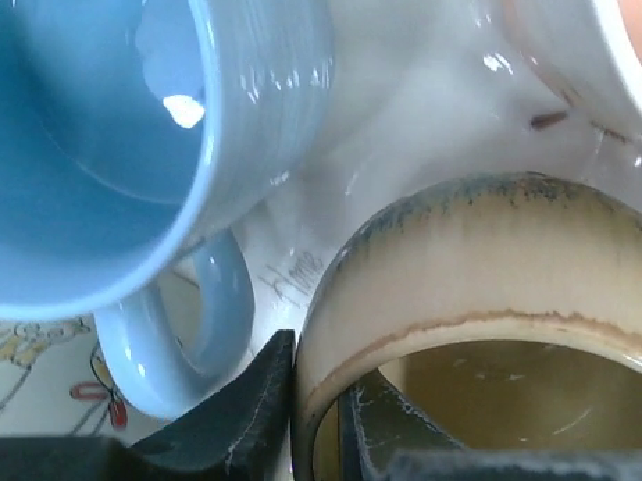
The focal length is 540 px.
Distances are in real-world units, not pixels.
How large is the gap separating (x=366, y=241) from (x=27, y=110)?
112 millimetres

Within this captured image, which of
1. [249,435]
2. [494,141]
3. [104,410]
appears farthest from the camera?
[494,141]

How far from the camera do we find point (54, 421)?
0.127 meters

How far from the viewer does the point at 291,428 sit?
4.35 inches

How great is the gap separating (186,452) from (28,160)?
11.4 cm

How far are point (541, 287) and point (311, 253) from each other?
108 mm

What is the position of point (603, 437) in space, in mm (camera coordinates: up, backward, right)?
(-52, -138, 75)

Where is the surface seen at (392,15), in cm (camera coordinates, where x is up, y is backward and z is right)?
(6.5, -15.6, 2.1)

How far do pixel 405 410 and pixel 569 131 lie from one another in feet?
0.374

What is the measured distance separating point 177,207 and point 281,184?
0.034 m

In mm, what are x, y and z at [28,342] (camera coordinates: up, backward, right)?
(-27, -146, -78)

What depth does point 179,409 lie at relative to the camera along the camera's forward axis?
12.3cm

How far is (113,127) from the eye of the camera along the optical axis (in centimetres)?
17.4

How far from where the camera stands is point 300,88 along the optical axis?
129 millimetres

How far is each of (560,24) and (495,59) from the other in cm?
7.2

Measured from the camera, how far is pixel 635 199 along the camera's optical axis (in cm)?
16.7

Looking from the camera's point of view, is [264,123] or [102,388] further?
[102,388]

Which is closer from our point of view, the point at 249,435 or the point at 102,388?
the point at 249,435

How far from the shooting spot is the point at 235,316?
160 mm

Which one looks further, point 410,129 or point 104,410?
point 410,129

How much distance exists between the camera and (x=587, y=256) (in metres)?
0.092

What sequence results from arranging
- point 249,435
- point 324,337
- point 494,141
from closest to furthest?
point 249,435 < point 324,337 < point 494,141

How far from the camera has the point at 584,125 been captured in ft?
0.527
